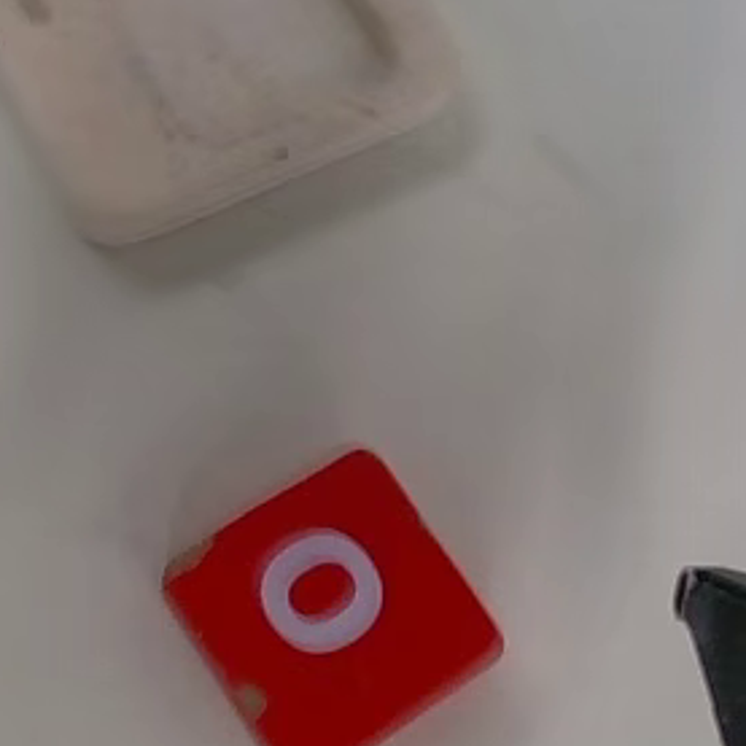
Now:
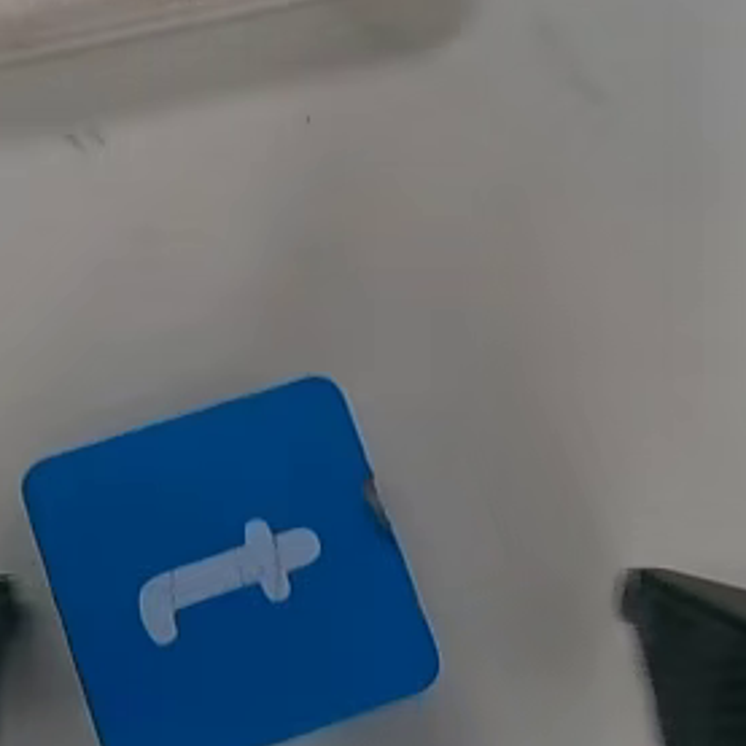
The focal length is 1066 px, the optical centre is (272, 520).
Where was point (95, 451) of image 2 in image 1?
moved
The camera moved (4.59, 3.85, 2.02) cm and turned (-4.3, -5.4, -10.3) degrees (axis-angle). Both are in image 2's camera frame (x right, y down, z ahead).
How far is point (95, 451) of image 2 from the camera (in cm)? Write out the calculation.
Match in image 1: it moved, so can't triangulate
Depth ~ 9.5 cm
